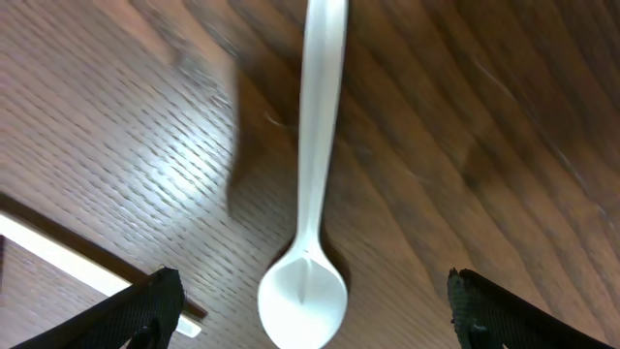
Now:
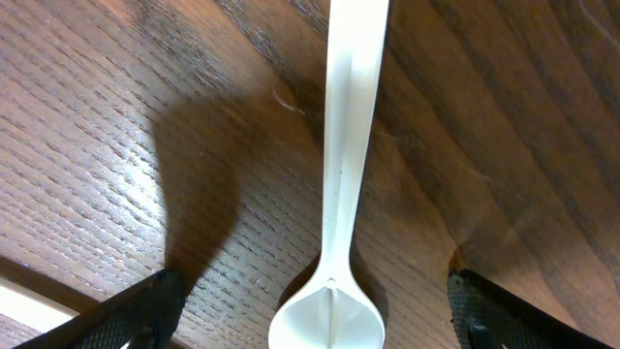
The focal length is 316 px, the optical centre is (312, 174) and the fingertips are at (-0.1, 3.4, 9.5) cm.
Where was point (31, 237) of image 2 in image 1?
[86, 212]
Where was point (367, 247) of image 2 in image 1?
[333, 228]
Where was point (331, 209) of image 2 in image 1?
[305, 197]
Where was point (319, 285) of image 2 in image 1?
[296, 256]
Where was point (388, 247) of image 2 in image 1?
[349, 229]
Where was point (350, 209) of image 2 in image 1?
[319, 195]
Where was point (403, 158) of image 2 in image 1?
[358, 162]
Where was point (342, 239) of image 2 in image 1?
[313, 219]
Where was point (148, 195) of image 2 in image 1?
[174, 183]
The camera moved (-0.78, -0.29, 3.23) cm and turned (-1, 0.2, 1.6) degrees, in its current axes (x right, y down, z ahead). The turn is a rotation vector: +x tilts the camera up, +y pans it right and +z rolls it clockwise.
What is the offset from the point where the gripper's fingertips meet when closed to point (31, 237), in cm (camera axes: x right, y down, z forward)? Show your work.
Same point in image 1: (86, 212)
Lens distortion: small
Without the rotation = (86, 212) rotated by (1, -0.2, -1.6) degrees = (86, 213)
Shift in x = 86 - 31 = 55 px
Pixels from centre = 86 - 312 = -226 px
Depth = (focal length * move right - pixels from centre * move ahead) / shift = (316 * (-0.78) - (-226) * 3.23) / 55 = (-246.48 - (-729.98)) / 55 = 483.5 / 55 = 8.8 cm
Right of the camera = (x - centre x) * depth / focal length = (31 - 312) * 8.8 / 316 = -7.8 cm
Down from the camera = (y - centre y) * depth / focal length = (237 - 174) * 8.8 / 316 = 1.8 cm
From the fingertips = (right, down, depth) - fingertips = (-7.8, 1.8, 8.8) - (-0.1, 3.4, 9.5) = (-7.7, -1.6, -0.7) cm
Would the fingertips close on that exact spot? no
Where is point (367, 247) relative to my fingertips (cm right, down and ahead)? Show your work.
Same point in image 1: (333, 228)
Lens distortion: small
Without the rotation = (333, 228) rotated by (1, -0.2, -1.6) degrees = (333, 222)
Shift in x = 333 - 367 = -34 px
Pixels from centre = 333 - 312 = 21 px
Depth = (focal length * move right - pixels from centre * move ahead) / shift = (316 * (-0.78) - 21 * 3.23) / (-34) = (-246.48 - 67.83) / (-34) = -314.31 / (-34) = 9.2 cm
Right of the camera = (x - centre x) * depth / focal length = (367 - 312) * 9.2 / 316 = 1.6 cm
Down from the camera = (y - centre y) * depth / focal length = (247 - 174) * 9.2 / 316 = 2.1 cm
From the fingertips = (right, down, depth) - fingertips = (1.6, 2.1, 9.2) - (-0.1, 3.4, 9.5) = (1.7, -1.3, -0.3) cm
Would the fingertips close on that exact spot? maybe
